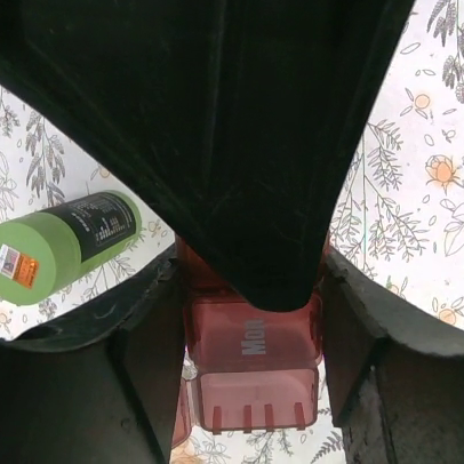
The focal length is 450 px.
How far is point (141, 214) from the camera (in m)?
0.34
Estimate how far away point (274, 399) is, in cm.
13.8
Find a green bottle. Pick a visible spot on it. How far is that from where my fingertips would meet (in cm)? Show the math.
Where the fingertips would meet: pixel (254, 251), depth ≈ 14.9 cm
Green bottle: pixel (36, 253), depth ≈ 24.4 cm
Forward = object depth - fingertip depth = 24.4 - 14.9 = 9.5 cm
Right of the fingertips ≈ -12.2 cm
Down from the fingertips ≈ 1.3 cm
Straight-line distance = sqrt(forward^2 + right^2 + down^2) = sqrt(9.5^2 + (-12.2)^2 + 1.3^2) = 15.5 cm
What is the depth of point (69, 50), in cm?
7.0
